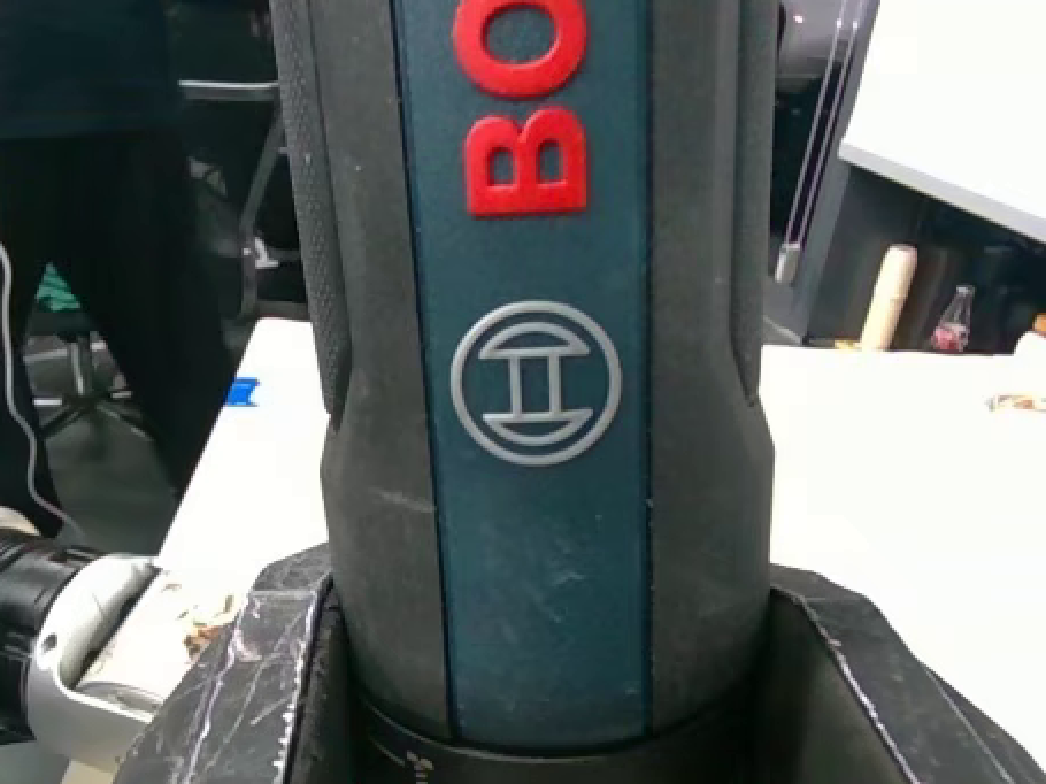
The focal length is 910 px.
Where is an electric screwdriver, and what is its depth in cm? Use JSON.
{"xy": [529, 109], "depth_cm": 5.9}
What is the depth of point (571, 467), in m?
0.06
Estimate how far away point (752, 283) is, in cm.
6.6
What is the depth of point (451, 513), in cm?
6.5
